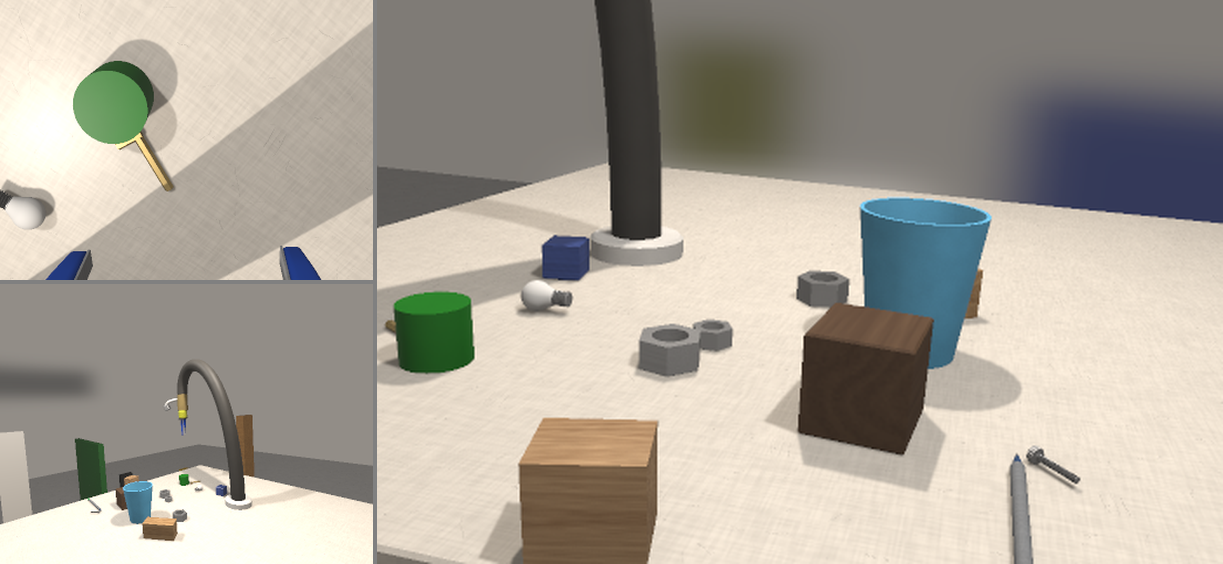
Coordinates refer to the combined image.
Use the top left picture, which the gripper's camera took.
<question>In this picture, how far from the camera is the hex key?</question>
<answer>About 34.6 centimeters from the camera.</answer>
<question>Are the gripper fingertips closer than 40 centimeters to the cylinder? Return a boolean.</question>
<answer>True</answer>
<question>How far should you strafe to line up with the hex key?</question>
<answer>I'd say 3.9 centimeters left.</answer>
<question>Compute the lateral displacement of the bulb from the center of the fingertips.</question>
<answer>12.9 centimeters left, roughly.</answer>
